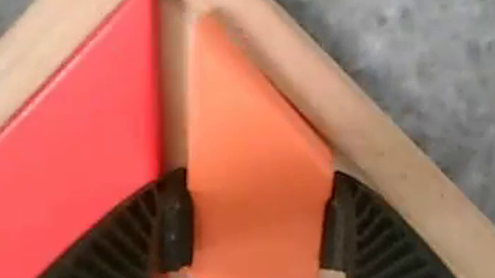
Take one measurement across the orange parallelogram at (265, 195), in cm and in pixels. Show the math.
True size ~ 2.5 cm
Endpoints: (192, 195), (329, 195)
Size in pixels = 329 - 192 = 137 px
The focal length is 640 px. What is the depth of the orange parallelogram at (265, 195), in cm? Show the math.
Depth = focal length * true size / size in pixels = 640 * 2.5 / 137 = 11.7 cm
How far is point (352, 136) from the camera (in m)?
0.122
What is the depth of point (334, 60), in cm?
12.5
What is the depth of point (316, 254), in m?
0.122
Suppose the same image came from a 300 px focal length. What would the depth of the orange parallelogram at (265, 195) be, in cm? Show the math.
Depth = focal length * true size / size in pixels = 300 * 2.5 / 137 = 5.5 cm
